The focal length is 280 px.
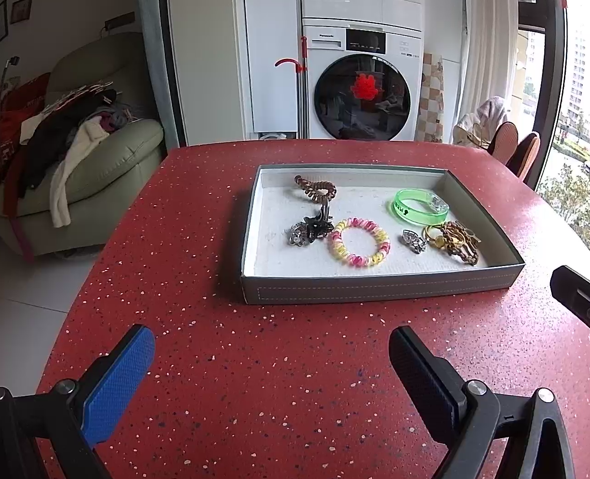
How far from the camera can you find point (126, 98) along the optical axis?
42.13 inches

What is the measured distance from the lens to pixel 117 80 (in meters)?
1.03

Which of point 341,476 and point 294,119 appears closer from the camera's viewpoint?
point 341,476

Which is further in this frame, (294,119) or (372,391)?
(294,119)

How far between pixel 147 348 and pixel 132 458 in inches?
4.96

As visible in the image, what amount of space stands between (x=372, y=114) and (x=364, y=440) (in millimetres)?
1414

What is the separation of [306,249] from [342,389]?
149mm

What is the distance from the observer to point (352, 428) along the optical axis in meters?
0.16

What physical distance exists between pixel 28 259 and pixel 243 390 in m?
1.38

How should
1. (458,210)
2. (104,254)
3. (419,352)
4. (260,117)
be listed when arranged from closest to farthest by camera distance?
(419,352) → (104,254) → (458,210) → (260,117)

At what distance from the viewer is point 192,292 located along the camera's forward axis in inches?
9.89

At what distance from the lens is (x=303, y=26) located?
1.03 m

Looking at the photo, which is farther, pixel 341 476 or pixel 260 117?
pixel 260 117

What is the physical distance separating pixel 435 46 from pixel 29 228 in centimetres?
219.4

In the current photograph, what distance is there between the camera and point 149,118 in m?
1.08

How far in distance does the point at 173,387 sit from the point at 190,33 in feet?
3.75

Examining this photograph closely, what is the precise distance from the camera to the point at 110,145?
0.81 m

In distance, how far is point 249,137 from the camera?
1.32 meters

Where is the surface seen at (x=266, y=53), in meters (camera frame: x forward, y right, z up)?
(1.136, -0.116, 0.895)

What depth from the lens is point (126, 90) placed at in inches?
42.00

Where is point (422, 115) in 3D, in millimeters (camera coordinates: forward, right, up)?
(1334, 714, 679)

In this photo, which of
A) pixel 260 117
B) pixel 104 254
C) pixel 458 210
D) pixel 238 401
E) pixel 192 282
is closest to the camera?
pixel 238 401

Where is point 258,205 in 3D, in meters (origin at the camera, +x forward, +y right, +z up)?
(0.340, -0.044, 0.042)
